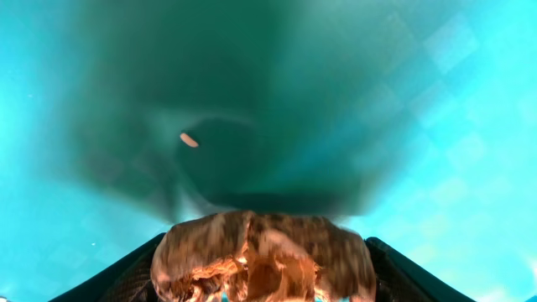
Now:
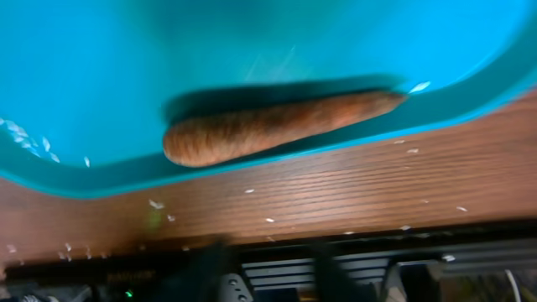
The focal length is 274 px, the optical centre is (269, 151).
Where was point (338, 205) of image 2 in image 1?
out of view
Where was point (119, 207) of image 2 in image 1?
out of view
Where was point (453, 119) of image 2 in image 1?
out of view
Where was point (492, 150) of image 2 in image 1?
out of view
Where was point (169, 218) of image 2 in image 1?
out of view
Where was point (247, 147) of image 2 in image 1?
out of view
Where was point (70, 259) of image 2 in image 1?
out of view
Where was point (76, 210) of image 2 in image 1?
out of view
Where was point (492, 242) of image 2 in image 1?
out of view
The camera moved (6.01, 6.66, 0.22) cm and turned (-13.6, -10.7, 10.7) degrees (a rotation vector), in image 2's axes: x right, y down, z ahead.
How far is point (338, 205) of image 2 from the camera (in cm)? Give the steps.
In image 1: out of view, so can't triangulate
Estimated depth ≈ 20.9 cm
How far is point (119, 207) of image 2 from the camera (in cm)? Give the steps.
In image 1: out of view, so can't triangulate
Estimated depth ≈ 21.0 cm
